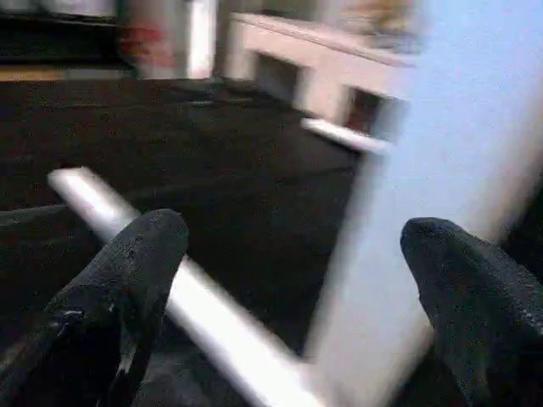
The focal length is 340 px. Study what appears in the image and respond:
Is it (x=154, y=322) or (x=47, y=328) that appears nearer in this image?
(x=47, y=328)

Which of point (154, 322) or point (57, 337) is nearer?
point (57, 337)

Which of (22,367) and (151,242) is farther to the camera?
(151,242)

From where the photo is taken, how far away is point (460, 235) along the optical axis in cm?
8.0

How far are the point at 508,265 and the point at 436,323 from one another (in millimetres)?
22

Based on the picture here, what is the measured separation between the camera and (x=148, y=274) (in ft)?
0.258

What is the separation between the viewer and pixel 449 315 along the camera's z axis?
76mm

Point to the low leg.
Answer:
(212, 321)

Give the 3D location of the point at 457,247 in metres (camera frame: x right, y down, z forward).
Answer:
(0.042, 0.009, 0.076)

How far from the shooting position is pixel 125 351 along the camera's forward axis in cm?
6.9

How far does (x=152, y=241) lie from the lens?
0.268 feet

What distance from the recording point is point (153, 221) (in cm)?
9.0

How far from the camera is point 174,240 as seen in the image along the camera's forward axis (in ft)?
0.302

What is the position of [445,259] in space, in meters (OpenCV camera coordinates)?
(0.041, 0.013, 0.078)

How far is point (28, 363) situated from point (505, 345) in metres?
0.081

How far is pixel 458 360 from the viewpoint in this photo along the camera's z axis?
7.2 cm

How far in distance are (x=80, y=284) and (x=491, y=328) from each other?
3.19 inches
